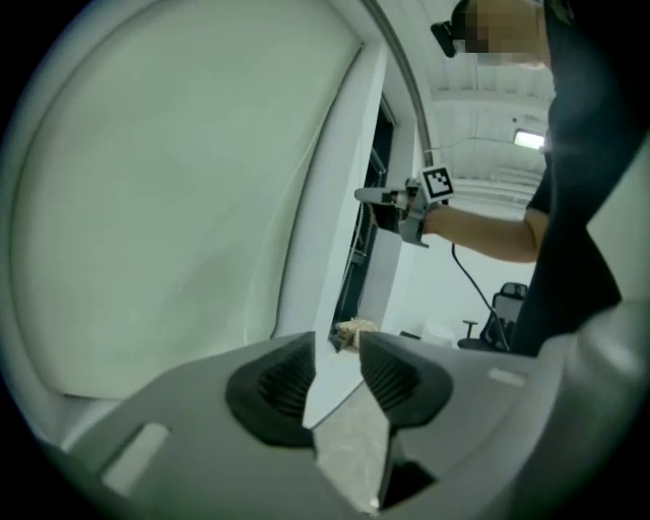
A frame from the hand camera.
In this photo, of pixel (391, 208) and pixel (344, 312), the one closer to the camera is pixel (391, 208).
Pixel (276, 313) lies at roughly 20.7 inches from the camera.
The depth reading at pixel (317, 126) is 18.6 inches.
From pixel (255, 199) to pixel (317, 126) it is 15.3 inches.
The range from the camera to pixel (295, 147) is 16.8 inches.
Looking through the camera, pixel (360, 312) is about 47.1 inches away.
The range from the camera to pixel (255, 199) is 14.6 inches.
